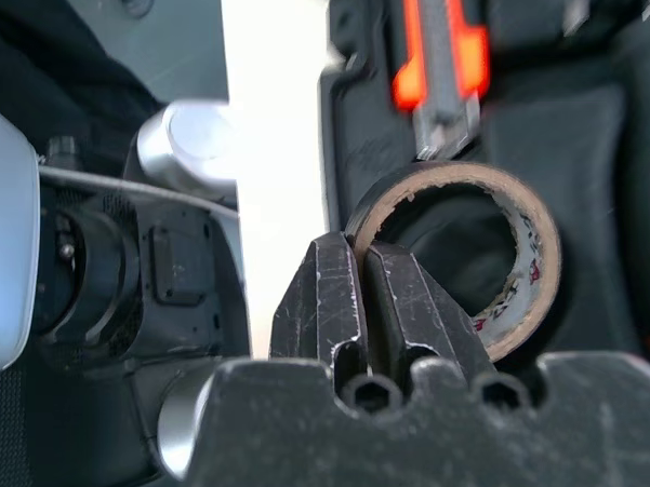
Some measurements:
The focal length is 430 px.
**Question:** How far off is the spot at x=85, y=332 from whoever took this picture? Roughly is fine.
**Answer:** 261 millimeters

**Question:** How far off is the tape roll seen at x=471, y=251 from whoever took this picture? Roughly is fine.
**Answer:** 114 millimeters

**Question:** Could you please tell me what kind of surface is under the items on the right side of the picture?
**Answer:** A dark, molded surface

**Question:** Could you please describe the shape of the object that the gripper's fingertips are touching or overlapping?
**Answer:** A round ring

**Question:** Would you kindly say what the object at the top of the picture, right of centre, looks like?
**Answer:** It is a blurry tool-like object with bright orange sides and a grey middle.

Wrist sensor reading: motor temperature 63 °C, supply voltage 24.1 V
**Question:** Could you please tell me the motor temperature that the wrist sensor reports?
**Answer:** The wrist sensor reports a motor temperature of 63 °C.

